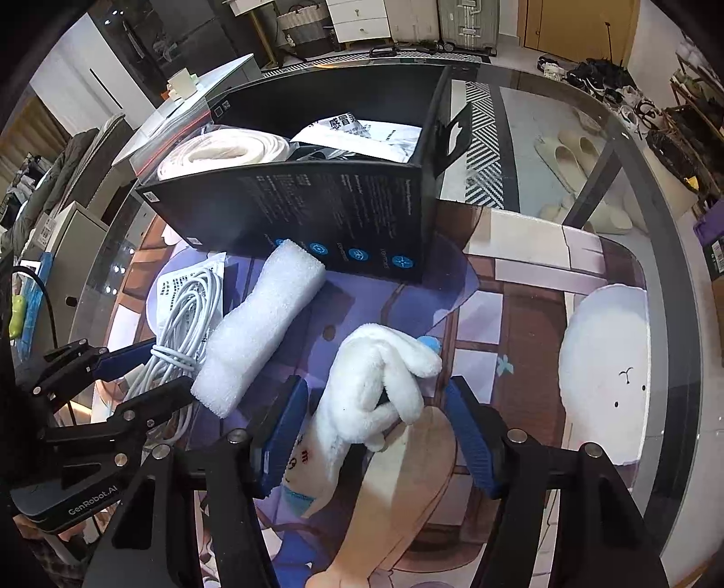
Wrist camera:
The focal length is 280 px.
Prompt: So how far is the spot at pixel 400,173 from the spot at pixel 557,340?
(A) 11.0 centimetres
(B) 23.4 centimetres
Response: (A)

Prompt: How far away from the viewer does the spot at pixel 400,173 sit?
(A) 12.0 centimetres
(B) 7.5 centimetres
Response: (B)

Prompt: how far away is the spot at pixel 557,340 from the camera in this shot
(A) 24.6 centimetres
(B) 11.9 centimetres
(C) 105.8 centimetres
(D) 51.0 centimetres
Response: (B)

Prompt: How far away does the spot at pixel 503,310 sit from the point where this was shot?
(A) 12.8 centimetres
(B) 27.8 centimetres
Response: (A)

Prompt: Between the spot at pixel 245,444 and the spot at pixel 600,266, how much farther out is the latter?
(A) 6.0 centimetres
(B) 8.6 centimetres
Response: (A)

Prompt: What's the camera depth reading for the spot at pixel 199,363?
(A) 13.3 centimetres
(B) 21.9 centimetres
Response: (A)

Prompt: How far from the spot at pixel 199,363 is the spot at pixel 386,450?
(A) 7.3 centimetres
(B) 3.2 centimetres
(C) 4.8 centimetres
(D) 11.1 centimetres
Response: (D)

